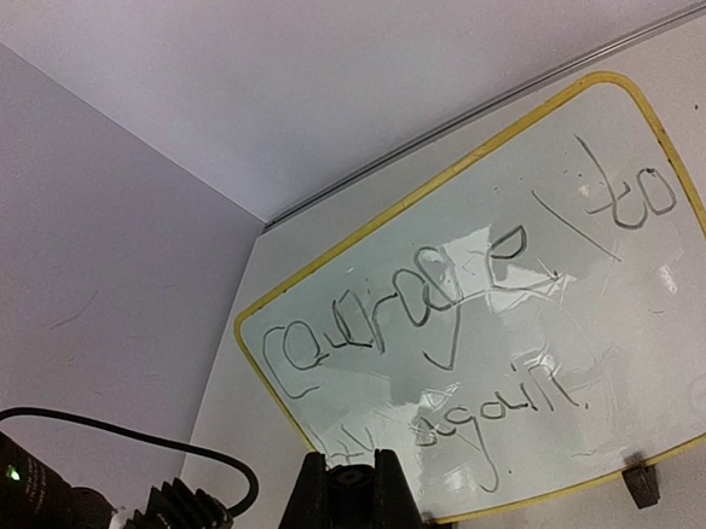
1. the small black cap at (352, 481) vs point (412, 335), which is further away
Point (412, 335).
2. does point (380, 436) sit closer to the lens than point (551, 424) does
Yes or no?
No.
3. Is point (94, 523) nearer the camera than point (81, 461), or is it the reverse?
Point (94, 523).
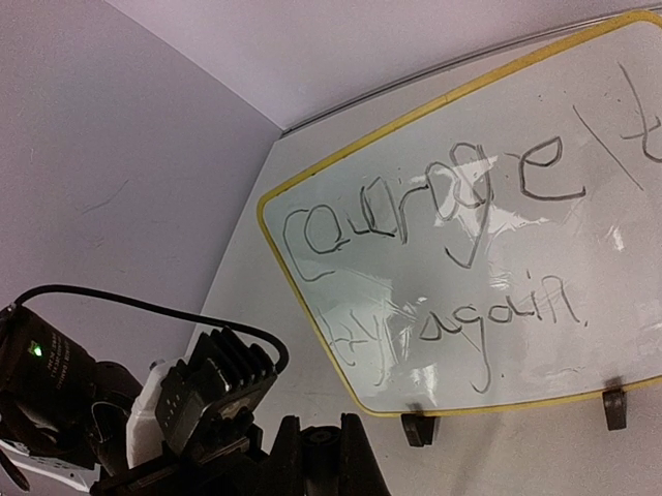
4. point (352, 246) vs point (153, 444), which is further away
Point (352, 246).
5. does point (120, 51) sit closer to the lens than point (351, 324) does
Yes or no?
No.
6. Is point (88, 140) nearer the camera than point (233, 344), or is it the reverse?
Point (233, 344).
